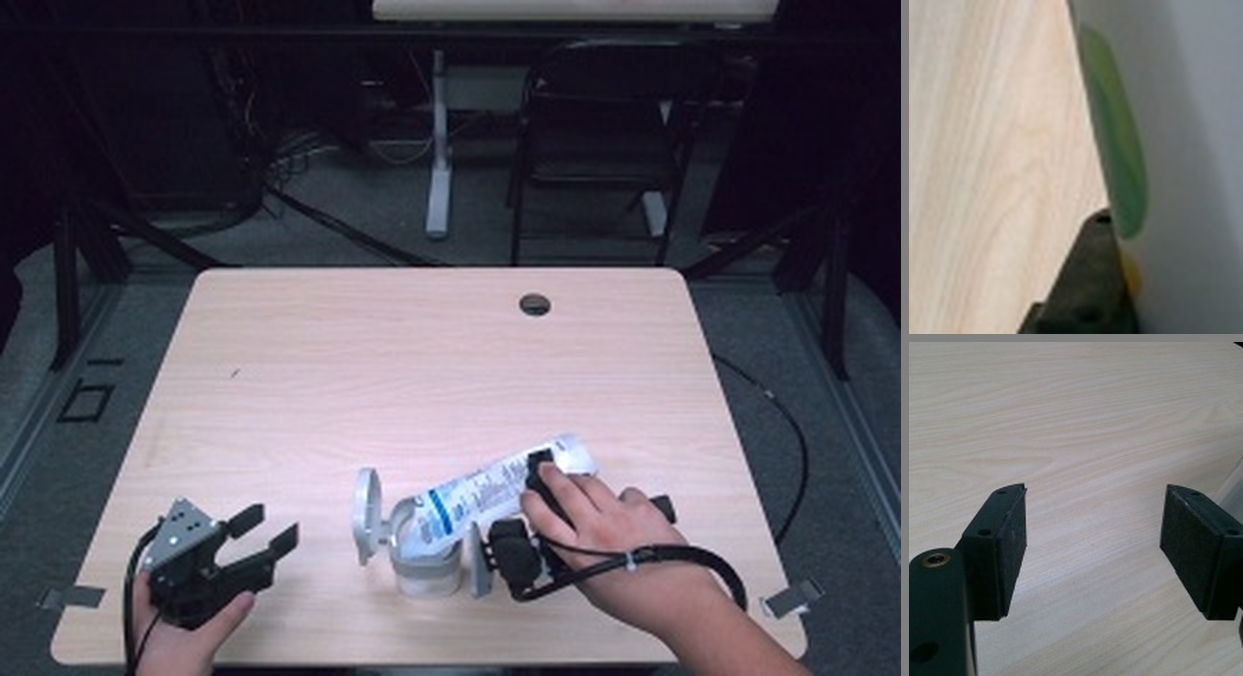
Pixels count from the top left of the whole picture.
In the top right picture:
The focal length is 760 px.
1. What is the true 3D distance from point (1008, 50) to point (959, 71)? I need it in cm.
2.0
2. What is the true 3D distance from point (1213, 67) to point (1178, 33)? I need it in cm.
0.4
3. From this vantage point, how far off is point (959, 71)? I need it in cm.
24.7
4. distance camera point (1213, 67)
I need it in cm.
6.2
